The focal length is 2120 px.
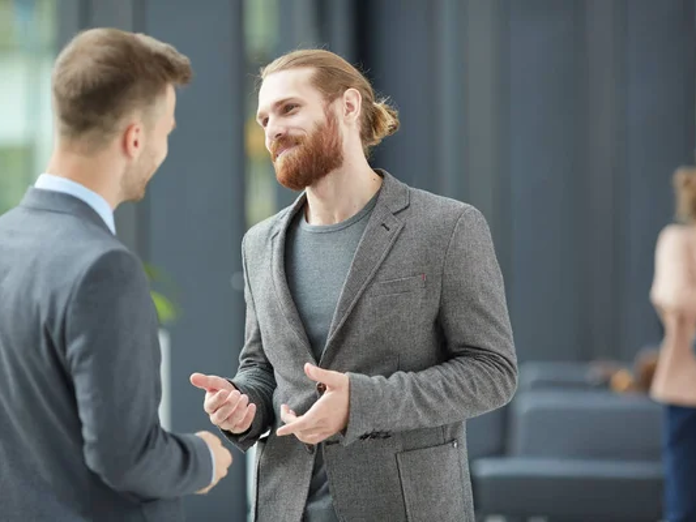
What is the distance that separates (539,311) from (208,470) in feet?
47.0

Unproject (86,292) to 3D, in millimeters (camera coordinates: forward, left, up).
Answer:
(2974, 366, -45)

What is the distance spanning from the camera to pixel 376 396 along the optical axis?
334cm

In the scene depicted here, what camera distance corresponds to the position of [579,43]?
17.5 meters

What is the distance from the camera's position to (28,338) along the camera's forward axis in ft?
10.00

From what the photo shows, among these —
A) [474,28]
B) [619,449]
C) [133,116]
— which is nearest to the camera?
[133,116]

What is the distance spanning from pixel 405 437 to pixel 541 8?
1437 centimetres

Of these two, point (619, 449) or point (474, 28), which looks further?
point (474, 28)

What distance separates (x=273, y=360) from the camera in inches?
146

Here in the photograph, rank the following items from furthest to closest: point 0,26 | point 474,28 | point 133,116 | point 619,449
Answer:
point 474,28, point 619,449, point 0,26, point 133,116

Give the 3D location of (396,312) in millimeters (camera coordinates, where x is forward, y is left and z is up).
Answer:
(3539, -81, -86)

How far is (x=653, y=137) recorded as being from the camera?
1661 centimetres

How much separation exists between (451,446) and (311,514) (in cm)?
28

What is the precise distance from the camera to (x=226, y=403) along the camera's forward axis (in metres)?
3.50

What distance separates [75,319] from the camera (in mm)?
2972

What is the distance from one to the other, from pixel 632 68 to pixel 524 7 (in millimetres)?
1322

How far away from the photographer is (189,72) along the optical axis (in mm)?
3345

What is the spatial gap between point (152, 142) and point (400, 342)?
582 millimetres

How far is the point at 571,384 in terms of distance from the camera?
13.5 metres

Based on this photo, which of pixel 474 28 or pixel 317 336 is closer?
pixel 317 336

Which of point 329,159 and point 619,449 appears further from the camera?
point 619,449

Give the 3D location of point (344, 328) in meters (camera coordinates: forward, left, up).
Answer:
(3.55, 0.01, -0.11)

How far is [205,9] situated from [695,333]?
241 cm
